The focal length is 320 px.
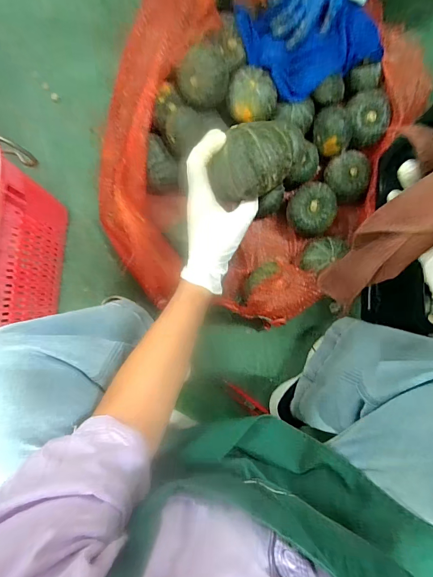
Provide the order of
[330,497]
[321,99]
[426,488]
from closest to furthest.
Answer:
[426,488] < [330,497] < [321,99]

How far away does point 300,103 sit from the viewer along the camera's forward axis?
718 millimetres

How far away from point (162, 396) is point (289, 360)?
0.485m

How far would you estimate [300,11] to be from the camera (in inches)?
27.86

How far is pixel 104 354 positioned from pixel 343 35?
78.5 cm

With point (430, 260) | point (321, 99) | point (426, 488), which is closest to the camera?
point (430, 260)

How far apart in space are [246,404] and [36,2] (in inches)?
43.76

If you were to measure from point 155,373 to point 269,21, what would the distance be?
0.770 metres

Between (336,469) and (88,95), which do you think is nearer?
(336,469)

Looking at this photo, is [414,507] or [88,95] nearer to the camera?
[414,507]

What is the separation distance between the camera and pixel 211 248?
1.220 ft

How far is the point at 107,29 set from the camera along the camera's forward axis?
80.5 centimetres

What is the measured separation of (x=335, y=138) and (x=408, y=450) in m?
0.622

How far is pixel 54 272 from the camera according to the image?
0.755m

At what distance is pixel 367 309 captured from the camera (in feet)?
2.452

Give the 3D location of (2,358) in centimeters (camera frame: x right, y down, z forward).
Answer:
(-22.0, 7.4, 31.3)

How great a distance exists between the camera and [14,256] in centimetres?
60.9

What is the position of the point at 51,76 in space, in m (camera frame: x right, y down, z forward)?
(-0.408, -0.511, 0.819)

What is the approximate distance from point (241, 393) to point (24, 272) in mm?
549

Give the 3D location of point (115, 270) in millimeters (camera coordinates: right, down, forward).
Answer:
(-266, -40, 829)

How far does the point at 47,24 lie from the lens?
830 millimetres

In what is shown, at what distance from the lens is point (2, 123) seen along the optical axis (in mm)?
799

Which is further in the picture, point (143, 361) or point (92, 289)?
point (92, 289)
